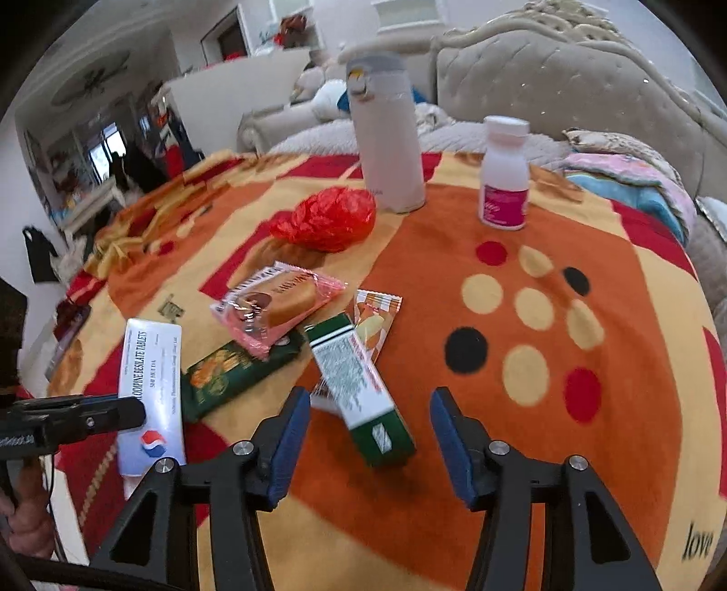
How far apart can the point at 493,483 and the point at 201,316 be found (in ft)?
0.847

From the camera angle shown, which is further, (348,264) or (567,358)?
(348,264)

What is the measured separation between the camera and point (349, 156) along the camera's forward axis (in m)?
0.467

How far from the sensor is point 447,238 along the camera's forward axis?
0.235m

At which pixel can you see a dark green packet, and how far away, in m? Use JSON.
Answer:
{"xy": [236, 373], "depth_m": 0.166}

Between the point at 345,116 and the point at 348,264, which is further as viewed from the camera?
the point at 345,116

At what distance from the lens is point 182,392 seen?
0.541 ft

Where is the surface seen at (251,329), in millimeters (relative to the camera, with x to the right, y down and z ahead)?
(-69, 4, 162)

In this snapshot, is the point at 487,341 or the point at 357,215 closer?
the point at 487,341

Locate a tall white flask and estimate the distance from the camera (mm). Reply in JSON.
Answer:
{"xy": [391, 141], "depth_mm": 227}

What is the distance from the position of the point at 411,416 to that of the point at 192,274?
0.293 meters

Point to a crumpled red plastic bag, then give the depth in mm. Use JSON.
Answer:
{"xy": [327, 218], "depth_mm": 225}

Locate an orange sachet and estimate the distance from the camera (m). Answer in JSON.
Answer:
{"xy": [375, 323], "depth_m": 0.171}

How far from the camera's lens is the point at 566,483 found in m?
0.054

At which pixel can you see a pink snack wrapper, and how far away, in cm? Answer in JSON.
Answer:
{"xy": [277, 309], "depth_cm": 17.1}

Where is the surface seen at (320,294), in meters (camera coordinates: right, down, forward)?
(-0.032, -0.020, 0.197)

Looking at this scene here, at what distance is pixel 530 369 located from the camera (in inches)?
5.62

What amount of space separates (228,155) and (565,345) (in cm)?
79.3

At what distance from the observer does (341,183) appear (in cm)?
35.5

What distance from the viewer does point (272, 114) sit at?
1.308 m

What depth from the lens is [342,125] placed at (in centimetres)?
120.5

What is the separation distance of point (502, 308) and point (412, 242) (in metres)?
0.103

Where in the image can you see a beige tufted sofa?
(568, 77)
